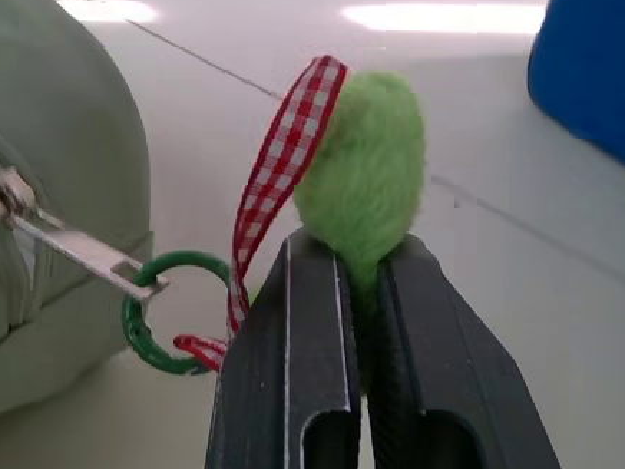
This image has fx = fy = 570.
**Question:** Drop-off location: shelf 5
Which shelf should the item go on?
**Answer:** Shelf 5

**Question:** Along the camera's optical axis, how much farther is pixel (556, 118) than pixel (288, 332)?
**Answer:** About 27.2 centimetres.

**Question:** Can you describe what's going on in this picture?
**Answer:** A dark gripper is pinching a fuzzy green plush item with a red-and-white checked ribbon above a pale surface. A green ring links the ribbon to a metal zipper pull on a grayish-green fabric item at the left. Part of a blue object shows in the upper right corner.

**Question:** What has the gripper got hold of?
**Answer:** A fuzzy green plush item

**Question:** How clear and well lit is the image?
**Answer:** It's fairly bright but a bit soft, with glare reflecting off the pale surface at the top.

